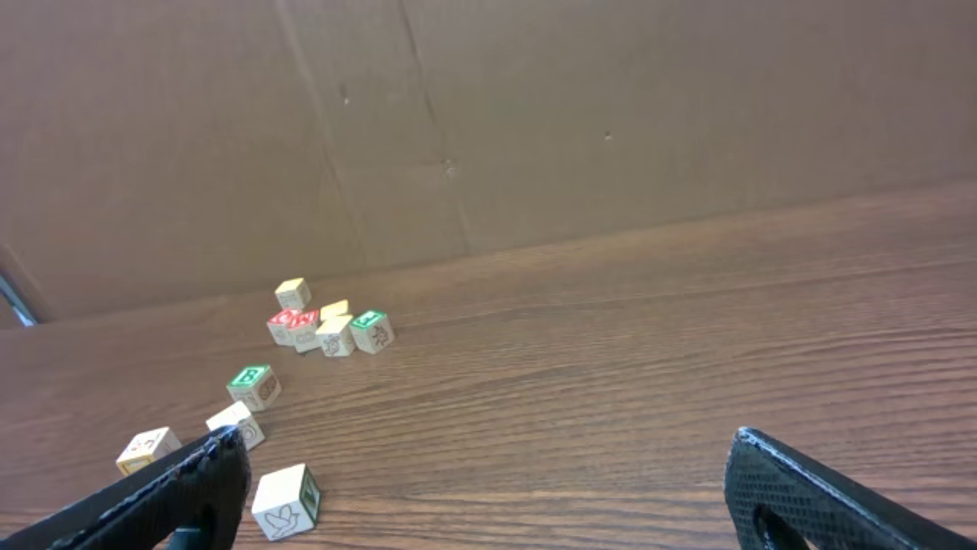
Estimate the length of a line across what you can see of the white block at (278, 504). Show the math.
Real size ≈ 4.2 cm
Opposite edges: (252, 513), (319, 492)
Apparent size = √((319 − 252)² + (513 − 492)²) = 70 px
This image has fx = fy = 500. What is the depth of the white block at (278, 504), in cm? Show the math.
Depth = focal length × real size / apparent size = 500 × 4.2 / 70 = 30.0 cm
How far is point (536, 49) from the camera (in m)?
0.524
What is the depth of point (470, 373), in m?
0.426
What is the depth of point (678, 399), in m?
0.340
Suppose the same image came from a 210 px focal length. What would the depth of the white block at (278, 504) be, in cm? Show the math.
Depth = focal length × real size / apparent size = 210 × 4.2 / 70 = 12.6 cm
